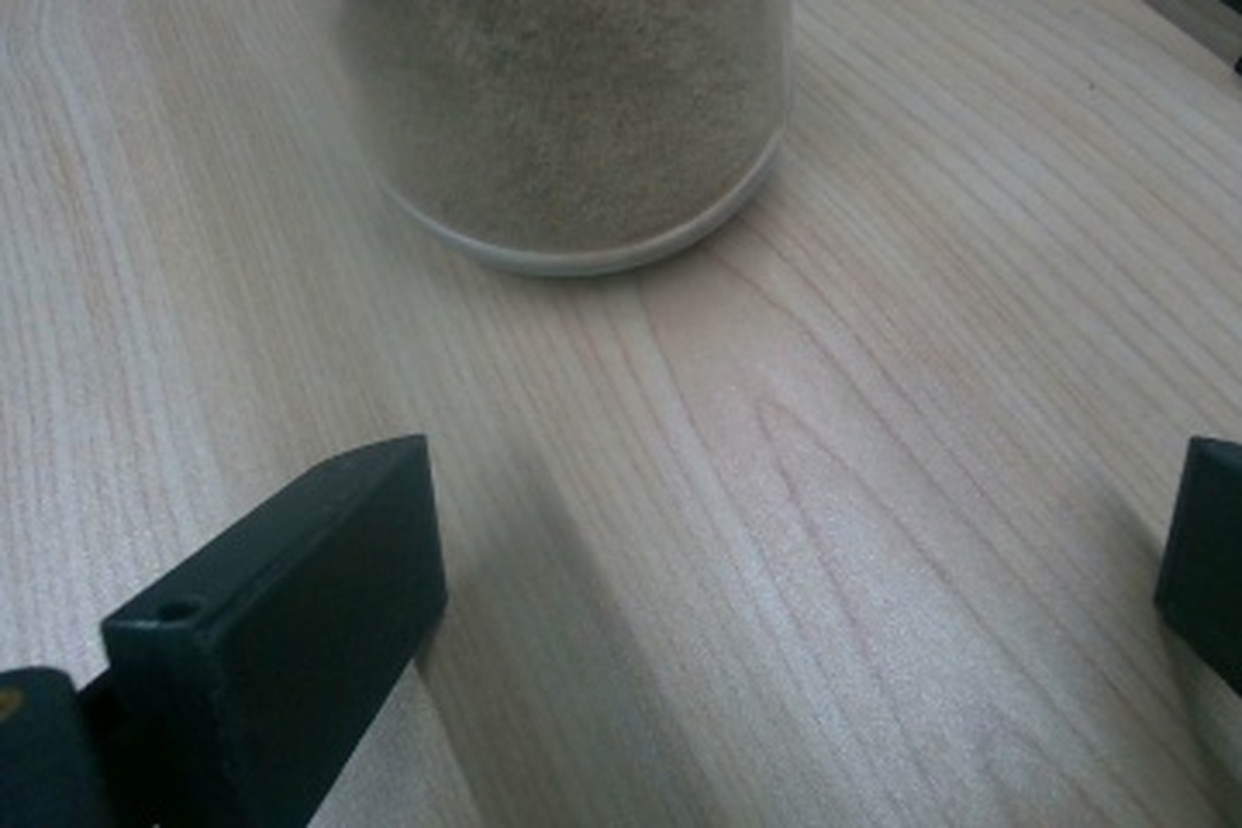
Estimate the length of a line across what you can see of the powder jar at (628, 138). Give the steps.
True span ≈ 7.7 cm
Edge pixels: (360, 138), (781, 138)
Span in pixels = 781 − 360 = 421 px
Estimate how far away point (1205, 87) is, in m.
0.178
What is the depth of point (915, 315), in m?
0.147
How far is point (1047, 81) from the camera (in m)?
0.179
